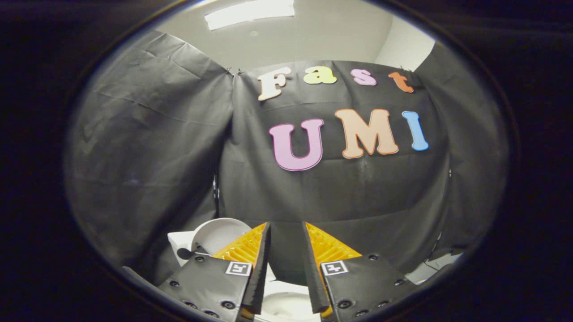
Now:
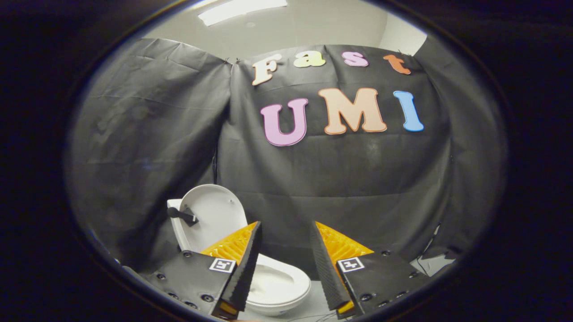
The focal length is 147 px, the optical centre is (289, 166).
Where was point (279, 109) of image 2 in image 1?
[291, 130]
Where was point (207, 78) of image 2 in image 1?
[208, 88]
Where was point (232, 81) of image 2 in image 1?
[234, 94]
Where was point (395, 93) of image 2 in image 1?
[403, 113]
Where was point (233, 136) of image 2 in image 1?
[237, 157]
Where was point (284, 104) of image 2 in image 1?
[297, 124]
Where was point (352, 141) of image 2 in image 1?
[368, 164]
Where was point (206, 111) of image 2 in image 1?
[207, 127]
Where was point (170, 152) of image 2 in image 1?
[166, 173]
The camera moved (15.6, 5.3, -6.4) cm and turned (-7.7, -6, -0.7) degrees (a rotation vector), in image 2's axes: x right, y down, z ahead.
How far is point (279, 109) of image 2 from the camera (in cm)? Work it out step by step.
Same point in image 1: (291, 130)
Lens distortion: too large to triangulate
Depth by eye ≈ 84.9 cm
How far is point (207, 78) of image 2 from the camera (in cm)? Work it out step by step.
Same point in image 1: (208, 88)
Lens distortion: too large to triangulate
Depth by eye ≈ 80.2 cm
